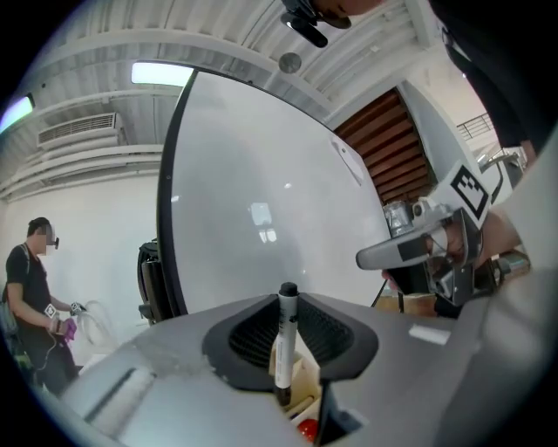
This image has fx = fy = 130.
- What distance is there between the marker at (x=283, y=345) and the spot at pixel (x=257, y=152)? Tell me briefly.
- About 32.8cm.
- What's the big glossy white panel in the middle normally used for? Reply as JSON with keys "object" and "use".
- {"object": "whiteboard", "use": "writing and drawing with dry-erase pens"}
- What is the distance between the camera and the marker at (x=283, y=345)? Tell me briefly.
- Roughly 10.0cm.
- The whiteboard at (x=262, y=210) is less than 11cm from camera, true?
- No
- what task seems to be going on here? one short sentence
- A gripper seems to be holding or picking up a marker.
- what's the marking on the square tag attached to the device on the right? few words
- black and white fiducial-style pattern
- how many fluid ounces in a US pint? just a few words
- 16 fluid ounces
